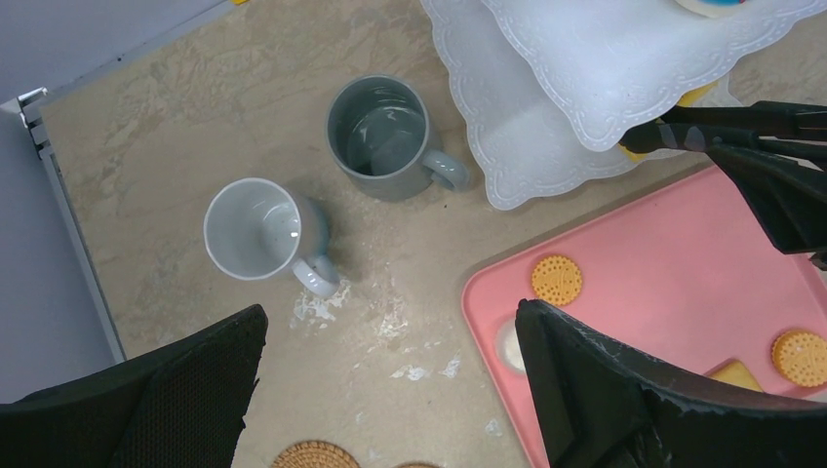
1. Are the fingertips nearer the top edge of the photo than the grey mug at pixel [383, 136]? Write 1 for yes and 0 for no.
0.
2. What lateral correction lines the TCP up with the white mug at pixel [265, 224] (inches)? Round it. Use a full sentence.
The left/right gap between the gripper fingers and the white mug at pixel [265, 224] measures 6 in to the left.
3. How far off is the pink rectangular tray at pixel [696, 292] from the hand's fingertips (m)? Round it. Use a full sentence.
The distance separating the pink rectangular tray at pixel [696, 292] from the fingertips is 0.36 m.
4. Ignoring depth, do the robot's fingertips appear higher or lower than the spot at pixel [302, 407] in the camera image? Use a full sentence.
The robot's fingertips are higher in the camera image.
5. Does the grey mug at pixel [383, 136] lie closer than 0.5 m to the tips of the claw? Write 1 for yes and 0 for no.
1
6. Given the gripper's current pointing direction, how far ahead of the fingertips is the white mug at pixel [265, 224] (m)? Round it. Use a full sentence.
Along where the gripper points, the separation between its tips and the white mug at pixel [265, 224] is 0.22 m.
